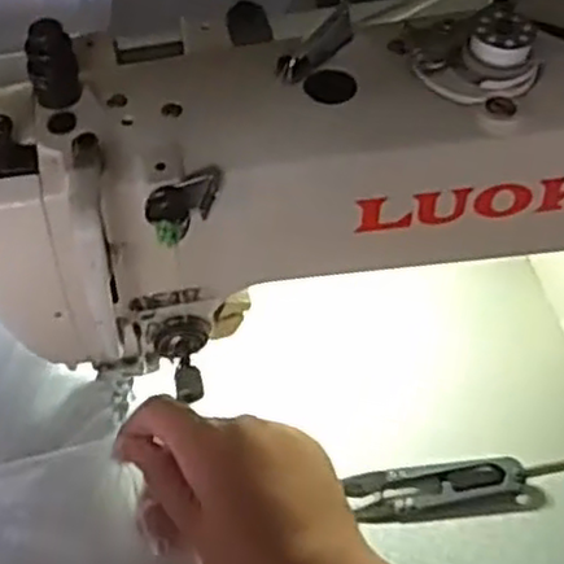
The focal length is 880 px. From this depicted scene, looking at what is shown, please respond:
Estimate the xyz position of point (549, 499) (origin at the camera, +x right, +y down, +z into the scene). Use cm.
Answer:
(13.7, 10.9, 49.2)

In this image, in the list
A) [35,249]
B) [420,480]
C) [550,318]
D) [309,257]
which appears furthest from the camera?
[550,318]

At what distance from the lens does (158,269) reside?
0.360 m

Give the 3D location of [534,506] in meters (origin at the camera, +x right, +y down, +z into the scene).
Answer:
(0.129, 0.112, 0.490)

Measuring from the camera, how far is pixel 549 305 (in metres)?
0.575

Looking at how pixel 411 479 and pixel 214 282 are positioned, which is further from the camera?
pixel 411 479

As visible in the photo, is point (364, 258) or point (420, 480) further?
point (420, 480)

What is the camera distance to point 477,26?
0.349 m

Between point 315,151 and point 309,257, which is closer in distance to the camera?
point 315,151

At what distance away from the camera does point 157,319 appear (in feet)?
1.260

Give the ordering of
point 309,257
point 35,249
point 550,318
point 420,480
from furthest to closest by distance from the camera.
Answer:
point 550,318
point 420,480
point 309,257
point 35,249

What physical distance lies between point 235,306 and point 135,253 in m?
0.084

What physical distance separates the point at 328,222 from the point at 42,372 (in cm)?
22.8

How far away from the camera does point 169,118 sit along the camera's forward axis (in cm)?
33.9

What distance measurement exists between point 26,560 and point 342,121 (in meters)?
0.257

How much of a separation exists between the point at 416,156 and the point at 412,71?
0.127 feet

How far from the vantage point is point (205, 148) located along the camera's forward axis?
334 millimetres

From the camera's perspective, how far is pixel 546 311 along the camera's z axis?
57.7 centimetres

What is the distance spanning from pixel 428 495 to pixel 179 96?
0.848ft

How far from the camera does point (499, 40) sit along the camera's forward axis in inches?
13.40

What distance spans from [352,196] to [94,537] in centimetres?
21.4

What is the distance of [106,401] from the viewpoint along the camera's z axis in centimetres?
51.7

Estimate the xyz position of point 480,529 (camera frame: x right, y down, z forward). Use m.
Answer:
(0.099, 0.122, 0.481)
